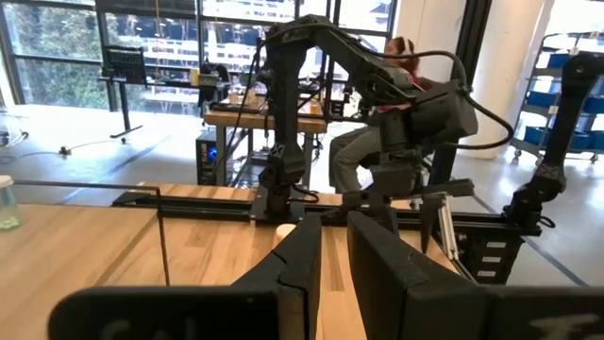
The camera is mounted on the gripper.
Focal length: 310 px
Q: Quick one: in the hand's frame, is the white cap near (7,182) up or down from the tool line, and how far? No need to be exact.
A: Down: 7 centimetres.
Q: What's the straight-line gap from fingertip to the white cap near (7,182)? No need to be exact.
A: Roughly 42 centimetres.
